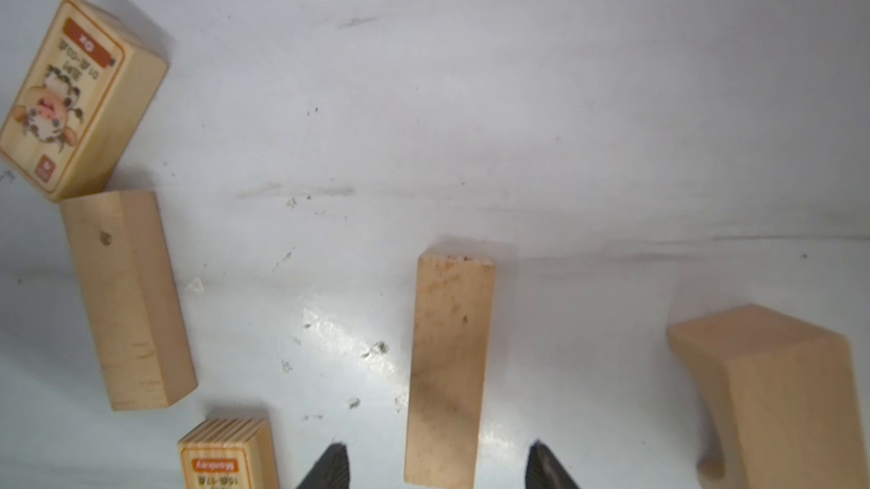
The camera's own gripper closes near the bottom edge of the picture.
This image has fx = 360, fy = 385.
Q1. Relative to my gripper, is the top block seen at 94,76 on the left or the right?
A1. Left

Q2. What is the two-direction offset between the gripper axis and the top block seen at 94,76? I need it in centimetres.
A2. Left 11.0 cm and up 8.6 cm

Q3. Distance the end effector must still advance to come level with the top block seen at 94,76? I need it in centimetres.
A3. About 6.9 cm

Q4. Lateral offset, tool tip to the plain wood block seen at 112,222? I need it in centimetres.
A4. Left 11.1 cm

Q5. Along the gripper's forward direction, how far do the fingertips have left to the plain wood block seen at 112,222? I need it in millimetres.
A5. About 56 mm

